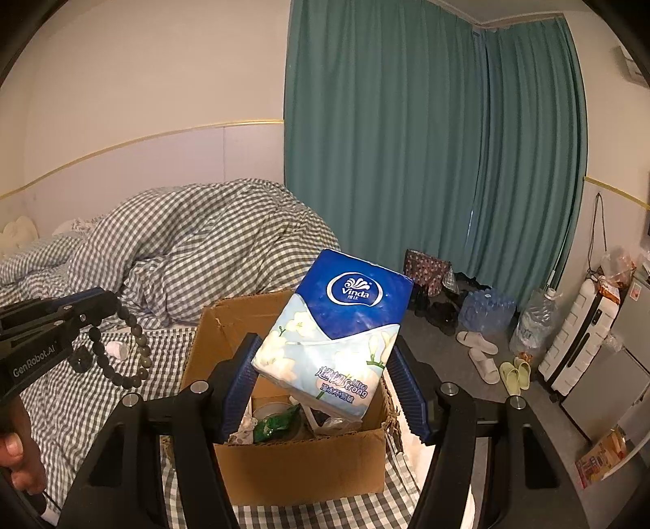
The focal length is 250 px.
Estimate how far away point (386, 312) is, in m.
0.11
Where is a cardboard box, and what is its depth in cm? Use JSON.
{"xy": [292, 473], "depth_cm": 18.7}
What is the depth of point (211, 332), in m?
0.39
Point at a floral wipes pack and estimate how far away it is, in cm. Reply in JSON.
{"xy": [328, 348], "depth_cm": 9.9}
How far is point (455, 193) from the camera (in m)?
1.72
